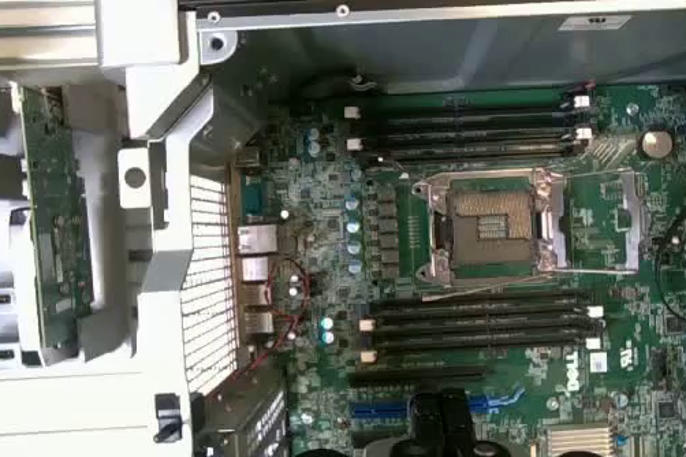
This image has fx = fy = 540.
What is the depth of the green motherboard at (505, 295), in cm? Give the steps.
Physical size: about 25.5 cm
Endpoints: (275, 306), (657, 288)
Apparent size = sqrt((657 - 275)^2 + (306 - 288)^2) = 382 px
Distance = focal length * physical size / apparent size = 540 * 25.5 / 382 = 36.0 cm
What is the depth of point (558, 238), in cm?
34.7
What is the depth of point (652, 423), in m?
0.360
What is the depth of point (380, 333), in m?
0.353
